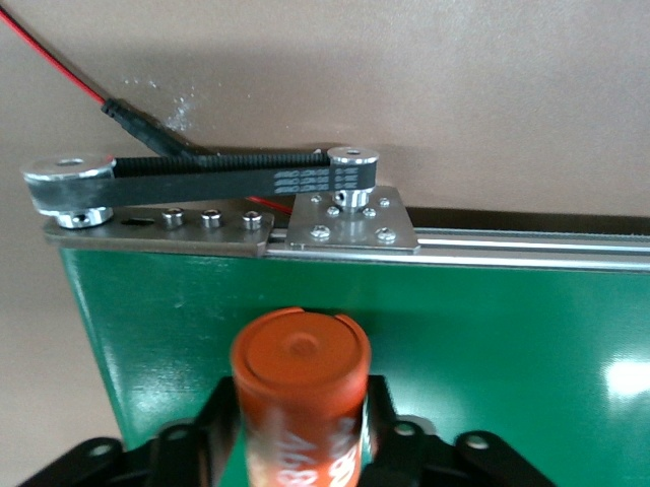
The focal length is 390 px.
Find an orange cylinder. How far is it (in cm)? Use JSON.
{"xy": [302, 390], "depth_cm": 11.1}
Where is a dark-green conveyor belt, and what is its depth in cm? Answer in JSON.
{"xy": [488, 346], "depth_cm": 16.0}
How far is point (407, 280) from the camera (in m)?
0.14
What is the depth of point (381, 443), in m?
0.11
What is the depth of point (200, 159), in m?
0.16
